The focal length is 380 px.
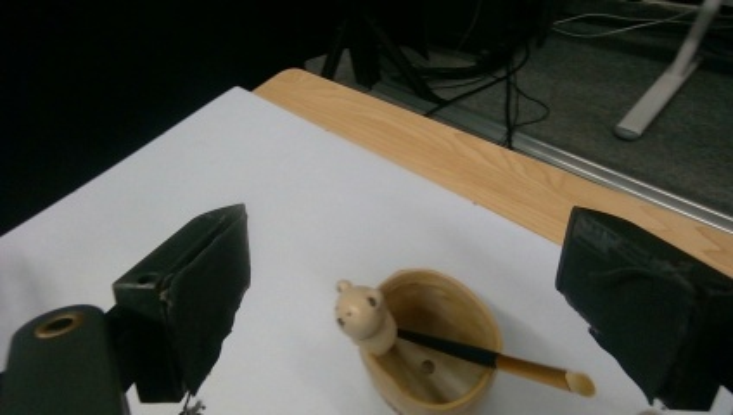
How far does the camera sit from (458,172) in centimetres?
39.8

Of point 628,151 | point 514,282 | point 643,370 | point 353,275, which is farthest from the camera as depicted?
point 628,151

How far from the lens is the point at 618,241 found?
0.242 feet

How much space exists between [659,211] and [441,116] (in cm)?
113.4

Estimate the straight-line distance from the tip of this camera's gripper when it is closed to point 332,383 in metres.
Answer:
0.194

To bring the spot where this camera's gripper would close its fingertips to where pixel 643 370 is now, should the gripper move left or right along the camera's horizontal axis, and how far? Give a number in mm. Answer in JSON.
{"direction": "right", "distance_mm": 42}

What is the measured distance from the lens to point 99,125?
0.974 m

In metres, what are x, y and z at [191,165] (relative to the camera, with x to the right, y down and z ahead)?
(-0.210, -0.050, 0.451)

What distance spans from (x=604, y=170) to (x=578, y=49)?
28.63 inches

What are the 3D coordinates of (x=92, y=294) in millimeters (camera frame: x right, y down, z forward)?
(-257, 83, 351)

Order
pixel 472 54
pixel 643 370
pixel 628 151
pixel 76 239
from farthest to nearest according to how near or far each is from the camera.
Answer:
pixel 472 54 → pixel 628 151 → pixel 76 239 → pixel 643 370

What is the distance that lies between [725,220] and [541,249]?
96.5cm

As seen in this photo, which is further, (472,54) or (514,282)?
(472,54)

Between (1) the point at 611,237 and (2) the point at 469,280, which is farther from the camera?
(2) the point at 469,280

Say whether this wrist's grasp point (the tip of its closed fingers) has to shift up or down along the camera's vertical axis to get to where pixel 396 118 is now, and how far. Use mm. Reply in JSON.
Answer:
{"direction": "up", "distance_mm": 118}

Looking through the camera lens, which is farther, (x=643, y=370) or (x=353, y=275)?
(x=353, y=275)

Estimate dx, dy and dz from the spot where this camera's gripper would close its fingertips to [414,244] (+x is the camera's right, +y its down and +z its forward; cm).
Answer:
(3.3, 2.6, 21.3)

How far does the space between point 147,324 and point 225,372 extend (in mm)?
253

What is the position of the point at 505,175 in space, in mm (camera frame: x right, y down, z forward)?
(143, -32, 385)

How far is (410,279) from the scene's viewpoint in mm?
224

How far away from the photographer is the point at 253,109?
50.6cm

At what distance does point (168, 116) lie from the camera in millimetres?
1109

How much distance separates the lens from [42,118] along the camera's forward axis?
87.8 cm

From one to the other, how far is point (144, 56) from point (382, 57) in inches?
38.28

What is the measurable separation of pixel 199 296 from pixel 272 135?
1.357ft

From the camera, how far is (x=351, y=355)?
274 mm

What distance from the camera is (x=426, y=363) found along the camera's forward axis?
0.219 m
